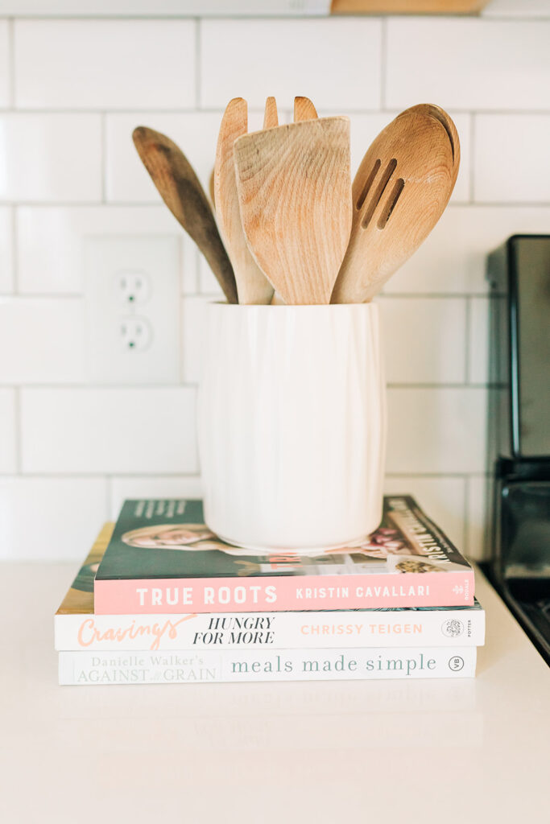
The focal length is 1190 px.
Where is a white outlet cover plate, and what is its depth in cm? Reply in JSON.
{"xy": [146, 309], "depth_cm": 95.2}
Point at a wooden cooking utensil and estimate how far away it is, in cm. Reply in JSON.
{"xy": [230, 206], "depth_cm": 73.8}
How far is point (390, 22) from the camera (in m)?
0.924
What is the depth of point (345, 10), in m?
0.910
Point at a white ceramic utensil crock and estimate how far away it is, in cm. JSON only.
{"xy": [292, 424], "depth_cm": 76.2}
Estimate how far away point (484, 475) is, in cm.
98.4
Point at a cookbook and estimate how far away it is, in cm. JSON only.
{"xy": [252, 625], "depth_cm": 74.1}
